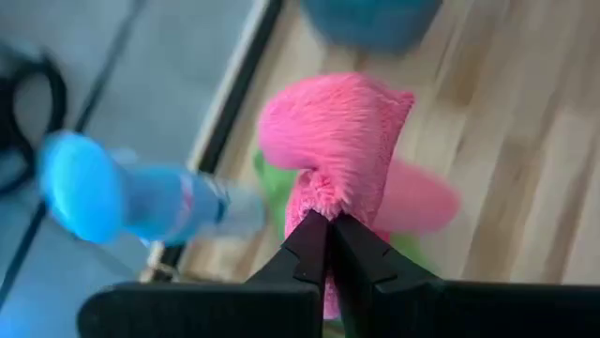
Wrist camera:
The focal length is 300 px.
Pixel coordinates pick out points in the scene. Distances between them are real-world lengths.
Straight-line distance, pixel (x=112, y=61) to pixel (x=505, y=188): 1.892 m.
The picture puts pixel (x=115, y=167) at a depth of 0.165 m.
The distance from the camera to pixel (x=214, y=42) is 1.490 m.
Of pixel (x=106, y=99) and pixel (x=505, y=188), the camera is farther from pixel (x=106, y=99).
